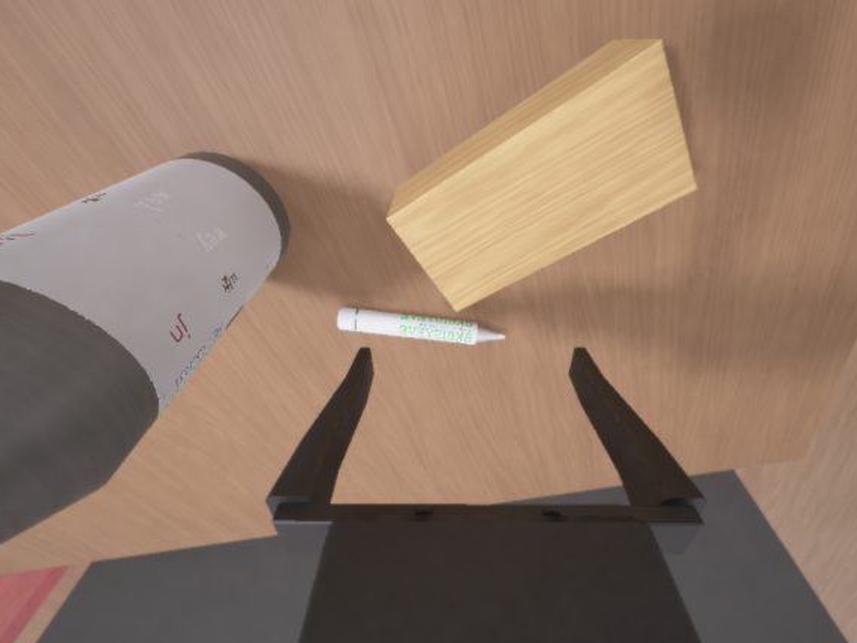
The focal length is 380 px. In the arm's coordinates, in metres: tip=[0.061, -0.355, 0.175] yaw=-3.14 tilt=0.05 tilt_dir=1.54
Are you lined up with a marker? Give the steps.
Marker: at (414, 325)
Going straight down, the gripper lands at: (465, 278)
Error right in the picture: about -0.032 m
Error up in the picture: about -0.027 m
Picture right, in the arm's axes = (cos(yaw), sin(yaw)) = (cos(-3.14), sin(-3.14)) = (-1.000, -0.002)
Picture up, in the arm's axes = (-sin(yaw), cos(yaw)) = (0.002, -1.000)
Move = error right * picture right + error up * picture up = -0.032 * (-1.000, -0.002) + (-0.027) * (0.002, -1.000) = (0.032, 0.027) m
Target = tip + move = (0.061, -0.355) + (0.032, 0.027) = (0.093, -0.328) m
Length of the move = sqrt(0.032^2 + 0.027^2) = 0.042 m
Lined up (within 0.02 m)? 0.042 >= 0.02, so no
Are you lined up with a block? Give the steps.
Block: at (549, 174)
Going straight down, the gripper lands at: (465, 278)
Error right in the picture: about 0.030 m
Error up in the picture: about 0.075 m
Picture right, in the arm's axes = (cos(yaw), sin(yaw)) = (cos(-3.14), sin(-3.14)) = (-1.000, -0.002)
Picture up, in the arm's axes = (-sin(yaw), cos(yaw)) = (0.002, -1.000)
Move = error right * picture right + error up * picture up = 0.030 * (-1.000, -0.002) + 0.075 * (0.002, -1.000) = (-0.030, -0.075) m
Target = tip + move = (0.061, -0.355) + (-0.030, -0.075) = (0.031, -0.430) m
Length of the move = sqrt((-0.030)^2 + (-0.075)^2) = 0.081 m
Lined up (within 0.02 m)? 0.081 >= 0.02, so no
